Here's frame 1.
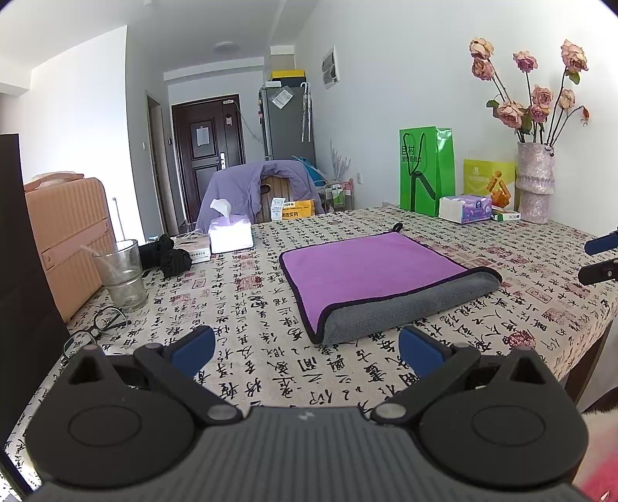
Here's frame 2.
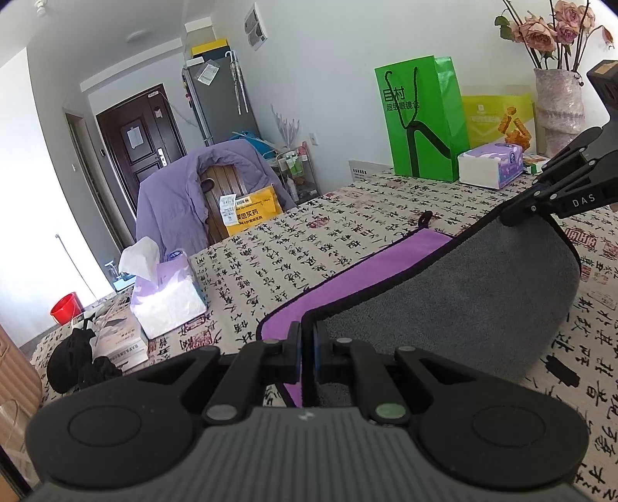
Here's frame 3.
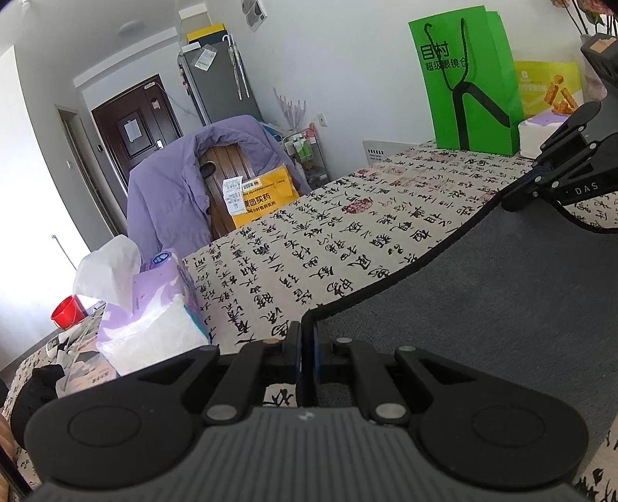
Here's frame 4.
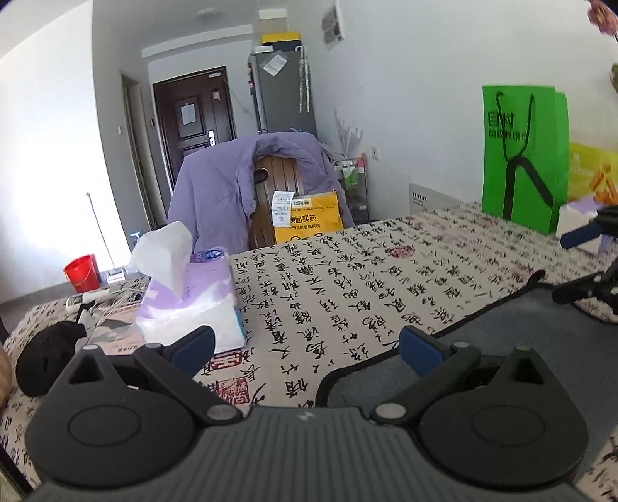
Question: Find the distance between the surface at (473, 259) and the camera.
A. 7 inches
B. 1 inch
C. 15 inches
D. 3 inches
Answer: C

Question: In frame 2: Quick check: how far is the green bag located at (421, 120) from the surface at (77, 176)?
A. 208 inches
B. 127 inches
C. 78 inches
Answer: B

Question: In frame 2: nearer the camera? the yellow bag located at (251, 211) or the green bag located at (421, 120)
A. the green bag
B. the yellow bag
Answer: A

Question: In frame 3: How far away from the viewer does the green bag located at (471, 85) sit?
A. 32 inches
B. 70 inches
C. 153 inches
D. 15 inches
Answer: D

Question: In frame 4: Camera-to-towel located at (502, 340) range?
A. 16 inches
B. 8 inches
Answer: B

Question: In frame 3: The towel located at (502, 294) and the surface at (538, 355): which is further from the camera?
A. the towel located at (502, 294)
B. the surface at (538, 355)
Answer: A

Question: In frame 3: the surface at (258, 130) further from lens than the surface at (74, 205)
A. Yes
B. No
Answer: B

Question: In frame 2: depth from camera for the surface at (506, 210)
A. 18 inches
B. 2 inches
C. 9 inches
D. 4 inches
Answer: C

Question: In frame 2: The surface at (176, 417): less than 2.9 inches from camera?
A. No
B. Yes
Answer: B

